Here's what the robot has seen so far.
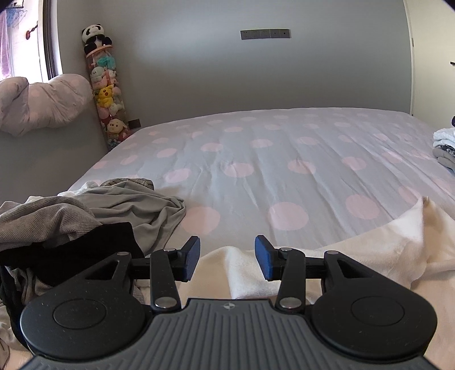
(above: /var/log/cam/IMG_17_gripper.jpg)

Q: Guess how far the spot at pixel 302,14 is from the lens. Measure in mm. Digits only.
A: 1339
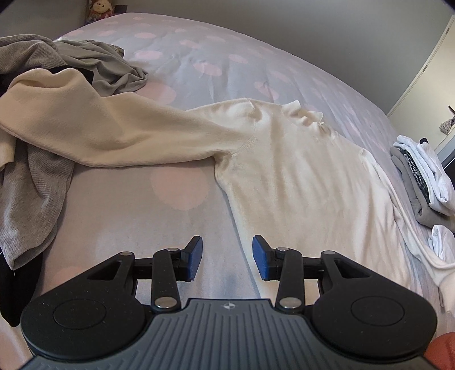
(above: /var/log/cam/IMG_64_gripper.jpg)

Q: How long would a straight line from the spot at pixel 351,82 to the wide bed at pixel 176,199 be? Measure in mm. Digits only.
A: 2270
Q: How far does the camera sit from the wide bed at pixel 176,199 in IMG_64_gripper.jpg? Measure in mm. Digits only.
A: 229
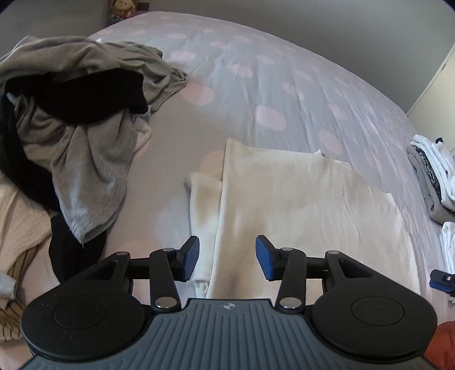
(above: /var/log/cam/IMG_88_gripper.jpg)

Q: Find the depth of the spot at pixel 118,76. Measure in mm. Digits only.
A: 230
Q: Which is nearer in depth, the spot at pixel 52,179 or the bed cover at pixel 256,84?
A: spot at pixel 52,179
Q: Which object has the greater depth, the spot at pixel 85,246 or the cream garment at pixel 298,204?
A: cream garment at pixel 298,204
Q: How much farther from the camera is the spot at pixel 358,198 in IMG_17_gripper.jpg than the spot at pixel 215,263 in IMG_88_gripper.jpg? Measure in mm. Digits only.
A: 153
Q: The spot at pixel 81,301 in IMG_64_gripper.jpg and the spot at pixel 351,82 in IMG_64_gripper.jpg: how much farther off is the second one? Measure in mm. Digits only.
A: 1663
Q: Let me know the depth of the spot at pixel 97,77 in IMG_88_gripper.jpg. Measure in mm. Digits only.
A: 209
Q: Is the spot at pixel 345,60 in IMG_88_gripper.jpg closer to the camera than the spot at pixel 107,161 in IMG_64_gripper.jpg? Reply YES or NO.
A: NO.
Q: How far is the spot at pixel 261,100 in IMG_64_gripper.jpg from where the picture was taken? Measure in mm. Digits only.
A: 430
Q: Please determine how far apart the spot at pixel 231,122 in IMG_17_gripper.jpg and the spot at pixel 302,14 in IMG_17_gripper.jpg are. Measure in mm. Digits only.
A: 1514
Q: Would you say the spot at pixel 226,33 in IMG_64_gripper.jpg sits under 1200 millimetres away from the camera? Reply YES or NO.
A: YES.
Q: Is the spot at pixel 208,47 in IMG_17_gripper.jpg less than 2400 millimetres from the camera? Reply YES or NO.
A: YES.
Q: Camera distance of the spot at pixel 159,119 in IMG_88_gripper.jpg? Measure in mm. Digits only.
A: 320
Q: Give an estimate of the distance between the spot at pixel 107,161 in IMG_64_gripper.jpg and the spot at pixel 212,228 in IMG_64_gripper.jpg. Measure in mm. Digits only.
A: 148
